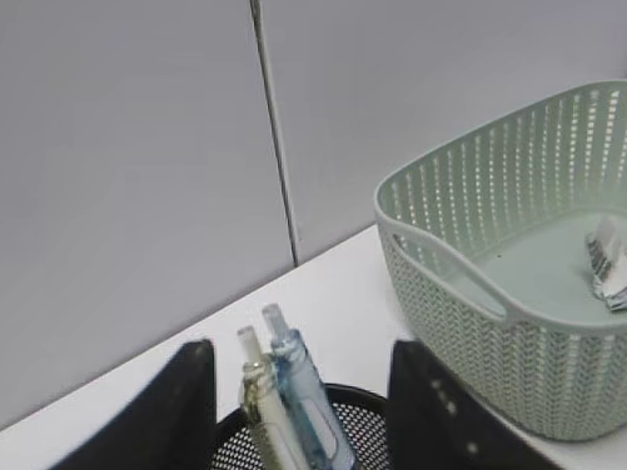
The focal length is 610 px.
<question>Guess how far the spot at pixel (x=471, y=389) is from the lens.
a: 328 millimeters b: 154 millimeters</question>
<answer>a</answer>
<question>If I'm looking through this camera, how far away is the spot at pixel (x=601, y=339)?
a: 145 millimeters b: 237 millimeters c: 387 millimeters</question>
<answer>b</answer>
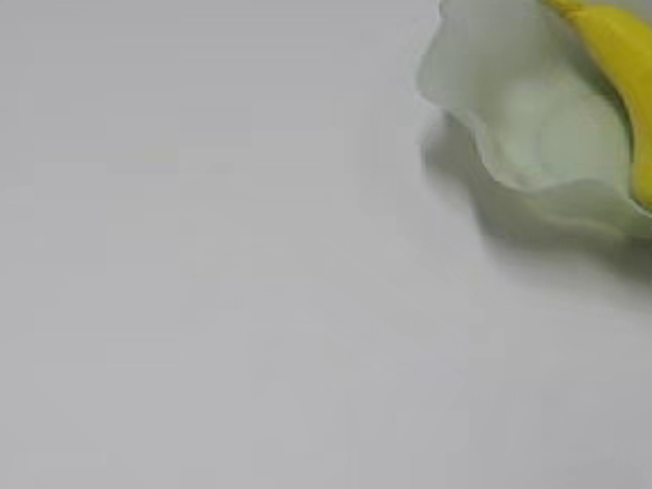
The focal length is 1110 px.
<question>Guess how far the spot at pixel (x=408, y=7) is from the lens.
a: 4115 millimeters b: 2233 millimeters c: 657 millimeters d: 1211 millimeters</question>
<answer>c</answer>
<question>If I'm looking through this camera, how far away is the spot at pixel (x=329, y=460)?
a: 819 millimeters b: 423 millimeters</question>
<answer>b</answer>
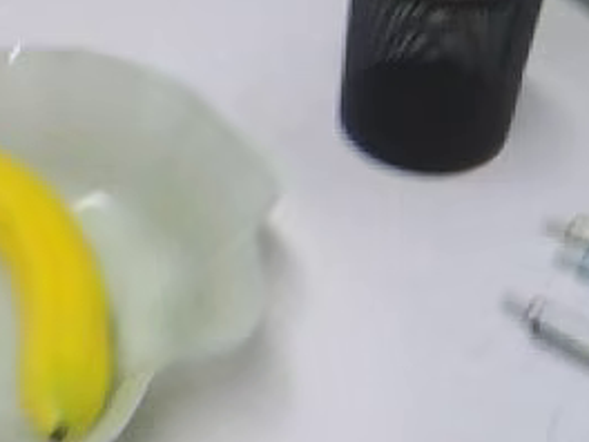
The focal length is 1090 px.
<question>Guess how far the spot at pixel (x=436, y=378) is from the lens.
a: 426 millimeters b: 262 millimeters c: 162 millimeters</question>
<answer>a</answer>
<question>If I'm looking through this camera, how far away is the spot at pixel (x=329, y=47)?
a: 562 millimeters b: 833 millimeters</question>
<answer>a</answer>
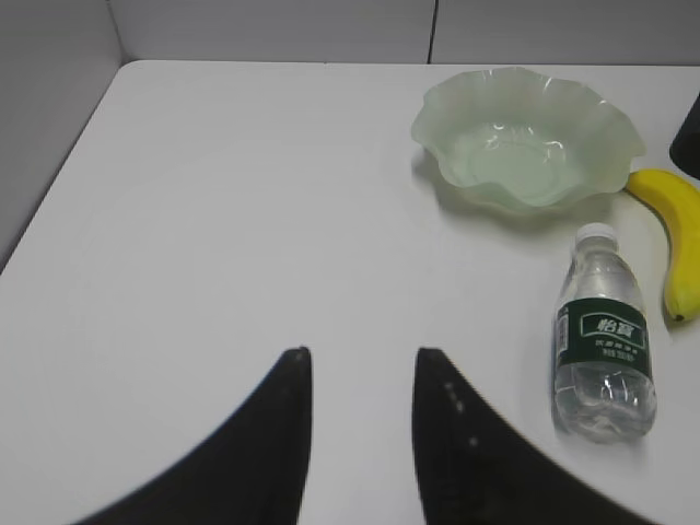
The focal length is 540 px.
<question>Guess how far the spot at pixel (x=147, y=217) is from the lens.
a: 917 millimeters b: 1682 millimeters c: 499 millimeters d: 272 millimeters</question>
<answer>c</answer>
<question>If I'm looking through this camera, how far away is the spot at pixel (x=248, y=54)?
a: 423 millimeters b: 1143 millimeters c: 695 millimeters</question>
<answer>c</answer>
